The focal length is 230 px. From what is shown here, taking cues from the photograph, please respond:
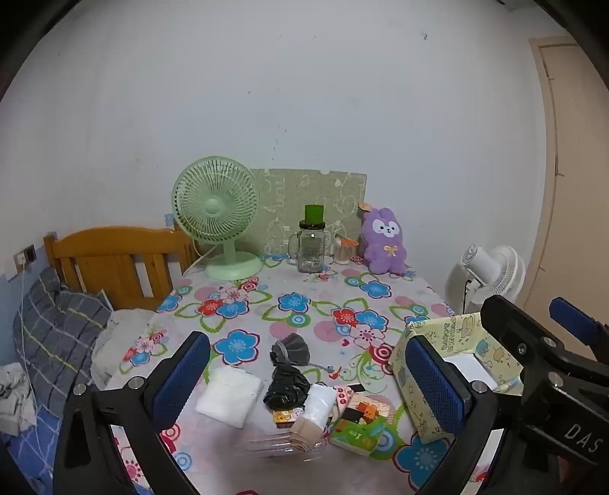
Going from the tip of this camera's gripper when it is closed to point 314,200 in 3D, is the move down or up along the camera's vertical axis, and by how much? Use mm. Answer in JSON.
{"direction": "up", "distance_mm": 248}

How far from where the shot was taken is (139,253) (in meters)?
0.71

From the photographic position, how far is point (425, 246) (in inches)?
32.71

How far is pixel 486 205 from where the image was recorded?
775 millimetres

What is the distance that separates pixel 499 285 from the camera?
64.2 cm

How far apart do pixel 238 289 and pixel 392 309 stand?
0.38m

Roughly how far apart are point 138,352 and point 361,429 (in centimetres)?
39.8

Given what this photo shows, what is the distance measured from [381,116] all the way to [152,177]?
806mm

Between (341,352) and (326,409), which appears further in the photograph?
(341,352)

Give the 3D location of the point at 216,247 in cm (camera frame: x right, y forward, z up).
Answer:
(-31.8, 77.4, 6.5)

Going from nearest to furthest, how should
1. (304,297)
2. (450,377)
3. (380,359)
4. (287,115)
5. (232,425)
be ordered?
1. (450,377)
2. (232,425)
3. (380,359)
4. (304,297)
5. (287,115)

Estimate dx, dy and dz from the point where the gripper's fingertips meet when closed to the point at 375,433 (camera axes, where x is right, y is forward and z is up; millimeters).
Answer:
(82, 90, -166)

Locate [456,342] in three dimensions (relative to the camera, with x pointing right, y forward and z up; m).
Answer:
(0.260, 0.332, -0.131)

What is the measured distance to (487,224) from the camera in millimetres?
811

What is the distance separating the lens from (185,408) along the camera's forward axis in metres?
0.26

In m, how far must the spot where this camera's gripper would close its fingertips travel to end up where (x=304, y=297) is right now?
0.43

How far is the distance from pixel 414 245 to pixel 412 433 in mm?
719

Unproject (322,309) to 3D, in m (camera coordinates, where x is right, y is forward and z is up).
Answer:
(0.033, 0.512, -0.095)

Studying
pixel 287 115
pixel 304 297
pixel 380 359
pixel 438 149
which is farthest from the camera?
pixel 438 149

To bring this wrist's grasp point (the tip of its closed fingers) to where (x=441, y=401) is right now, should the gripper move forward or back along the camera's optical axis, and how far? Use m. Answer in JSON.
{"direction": "back", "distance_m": 0.064}

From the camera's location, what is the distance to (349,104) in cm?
61.1

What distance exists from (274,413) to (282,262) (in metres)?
0.53

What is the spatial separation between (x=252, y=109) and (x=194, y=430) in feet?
2.62

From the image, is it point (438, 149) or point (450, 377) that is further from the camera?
point (438, 149)

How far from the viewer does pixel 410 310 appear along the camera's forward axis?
0.51 metres

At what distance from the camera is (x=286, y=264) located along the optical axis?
726 mm

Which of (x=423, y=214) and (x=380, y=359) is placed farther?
(x=423, y=214)
